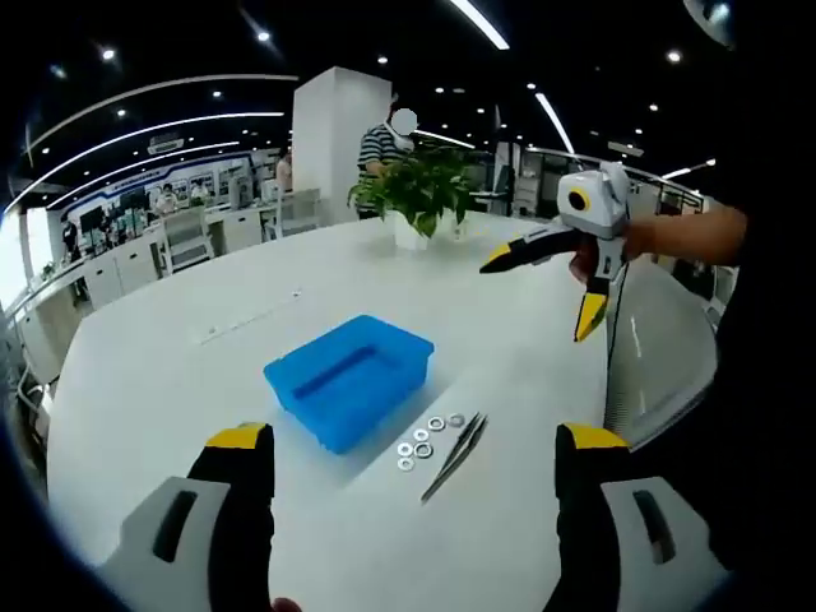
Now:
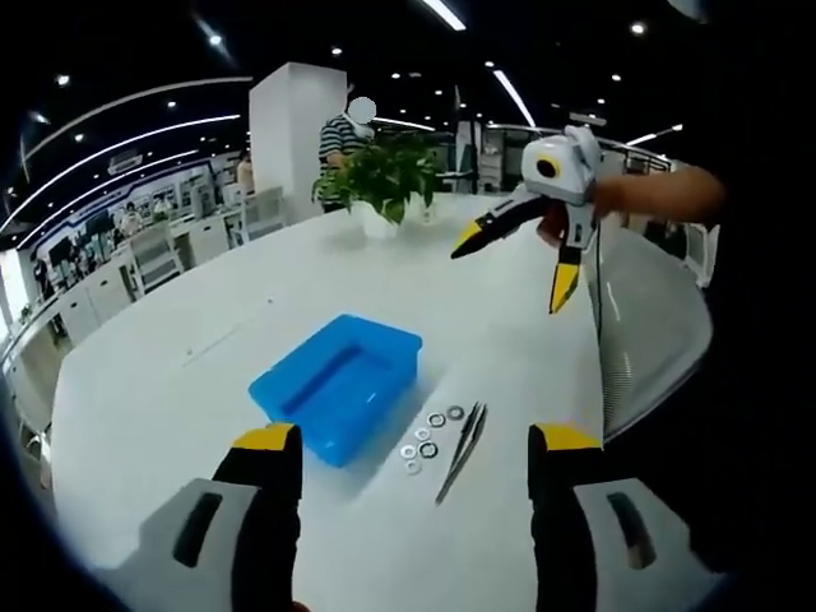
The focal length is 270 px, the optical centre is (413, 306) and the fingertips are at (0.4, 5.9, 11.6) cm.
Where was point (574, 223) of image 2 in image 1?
[604, 256]
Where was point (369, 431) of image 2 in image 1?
[371, 425]
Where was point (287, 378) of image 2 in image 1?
[302, 365]
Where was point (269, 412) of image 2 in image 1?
[281, 394]
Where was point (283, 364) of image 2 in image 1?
[299, 352]
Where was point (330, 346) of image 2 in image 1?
[347, 343]
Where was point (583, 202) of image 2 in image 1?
[612, 236]
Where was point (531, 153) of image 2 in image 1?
[564, 185]
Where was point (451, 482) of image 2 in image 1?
[441, 483]
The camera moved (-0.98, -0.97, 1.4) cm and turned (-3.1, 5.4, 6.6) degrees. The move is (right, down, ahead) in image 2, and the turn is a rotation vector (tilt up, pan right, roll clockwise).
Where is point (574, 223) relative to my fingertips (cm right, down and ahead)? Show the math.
Same point in image 1: (604, 256)
Lens distortion: too large to triangulate
Depth: about 24.4 cm
Right of the camera: about 17.4 cm
Down from the camera: about -8.9 cm
Offset = (right, down, depth) - fingertips = (17.4, -8.9, 24.4) - (0.4, 5.9, 11.6) = (17.0, -14.8, 12.8) cm
Between the fingers? no
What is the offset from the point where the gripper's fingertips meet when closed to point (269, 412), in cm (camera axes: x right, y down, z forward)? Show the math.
Same point in image 1: (281, 394)
Lens distortion: too large to triangulate
Depth: about 21.4 cm
Right of the camera: about -13.6 cm
Down from the camera: about 10.0 cm
Offset = (right, down, depth) - fingertips = (-13.6, 10.0, 21.4) - (0.4, 5.9, 11.6) = (-14.0, 4.1, 9.8) cm
Between the fingers? no
